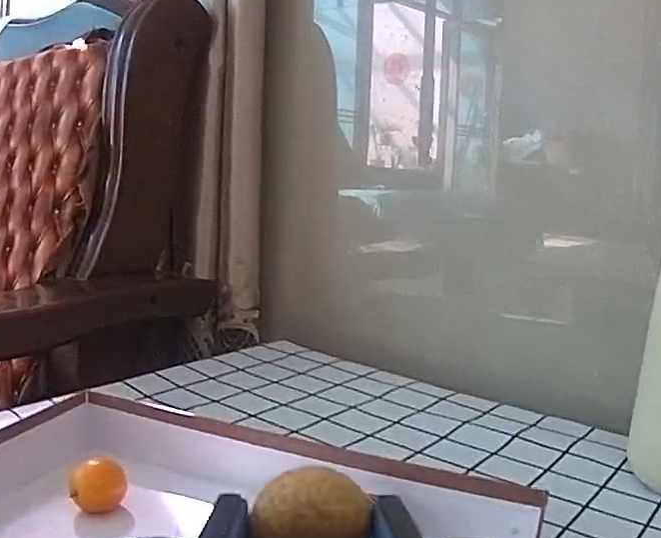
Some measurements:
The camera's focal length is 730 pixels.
range to pixel (6, 417) = 55.5cm
how much farther pixel (240, 8) is than pixel (164, 525) = 40.6cm
measured distance pixel (240, 8) to pixel (6, 417) = 52.2cm
farther one between pixel (315, 94) and pixel (539, 196) = Pixel (315, 94)
camera range to pixel (85, 11) = 91.2cm
distance from pixel (85, 11) to pixel (164, 525) = 73.5cm
camera range to pixel (186, 379) = 69.2cm
est. distance pixel (186, 379) to pixel (539, 196) = 37.4cm
